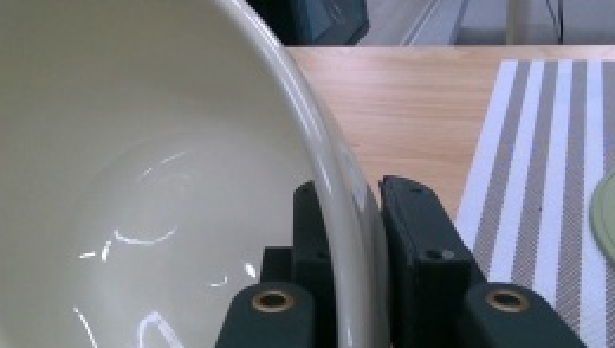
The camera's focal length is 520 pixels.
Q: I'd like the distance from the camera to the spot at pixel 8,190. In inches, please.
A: Maybe 7in.
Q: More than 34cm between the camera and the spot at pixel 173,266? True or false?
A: false
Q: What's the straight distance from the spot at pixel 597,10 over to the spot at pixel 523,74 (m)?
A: I'd say 1.52m.
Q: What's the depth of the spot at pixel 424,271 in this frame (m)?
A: Approximately 0.07m.
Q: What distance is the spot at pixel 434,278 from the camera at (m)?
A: It's 0.07m away.
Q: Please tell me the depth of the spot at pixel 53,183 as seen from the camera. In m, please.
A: I'd estimate 0.18m.
